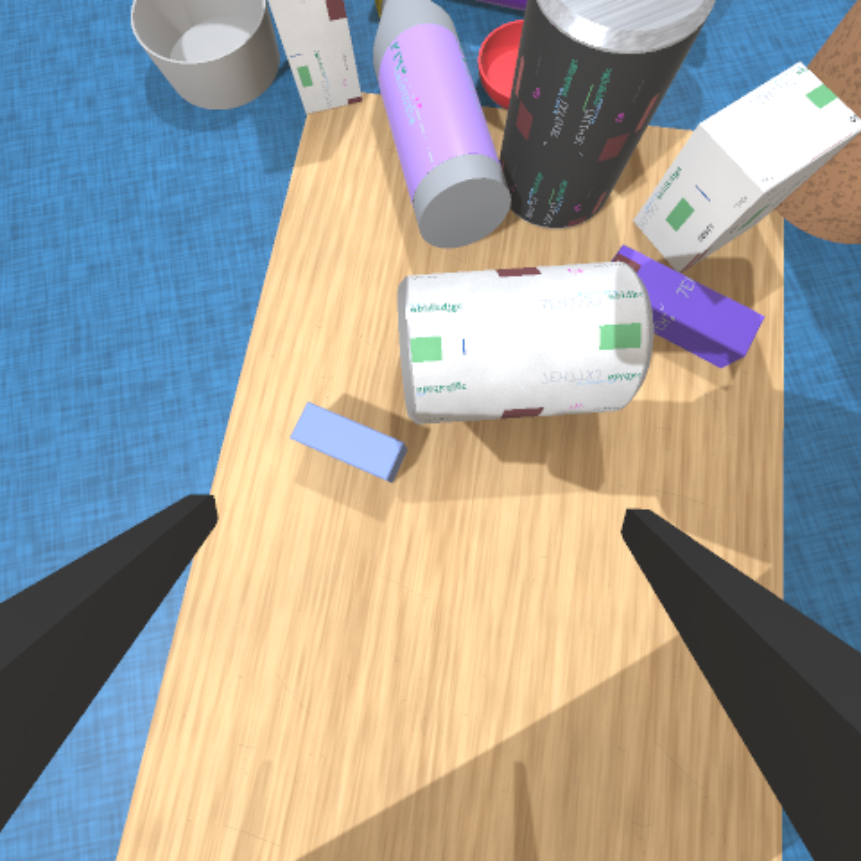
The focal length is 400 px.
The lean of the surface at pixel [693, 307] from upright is 90 deg.
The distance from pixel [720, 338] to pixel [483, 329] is 6 inches.
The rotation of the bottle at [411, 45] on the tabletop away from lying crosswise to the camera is 76 deg.
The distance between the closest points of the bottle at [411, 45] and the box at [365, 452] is 5 inches.
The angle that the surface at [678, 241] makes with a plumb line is 0 deg.
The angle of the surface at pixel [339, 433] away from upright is 90 deg.
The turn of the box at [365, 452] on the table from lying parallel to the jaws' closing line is 21 deg.
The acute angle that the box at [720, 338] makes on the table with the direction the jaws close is 30 deg.
